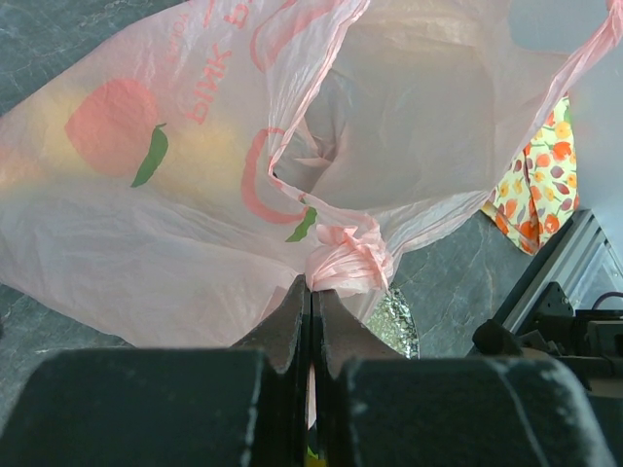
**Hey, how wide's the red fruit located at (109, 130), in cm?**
5.8 cm.

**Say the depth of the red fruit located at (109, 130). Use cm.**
26.6 cm.

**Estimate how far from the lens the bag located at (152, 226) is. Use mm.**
274 mm.

